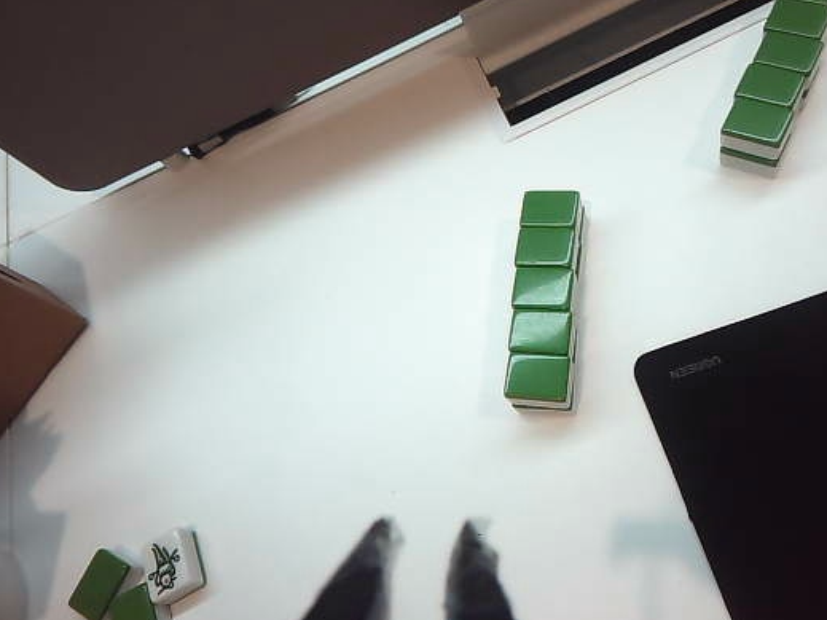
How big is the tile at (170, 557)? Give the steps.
Real span ≈ 4.6 cm
Edge pixels: (165, 534), (180, 598)
Apparent span = √((180 - 165)² + (598 - 534)²) = 66 px
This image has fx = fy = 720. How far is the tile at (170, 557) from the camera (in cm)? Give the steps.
Depth = focal length · real span / apparent span = 720 · 4.6 / 66 = 50.2 cm
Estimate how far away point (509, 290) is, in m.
0.58
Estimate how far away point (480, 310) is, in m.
0.58
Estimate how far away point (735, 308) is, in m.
0.53
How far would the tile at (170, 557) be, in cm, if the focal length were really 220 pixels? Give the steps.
Depth = focal length · real span / apparent span = 220 · 4.6 / 66 = 15.3 cm
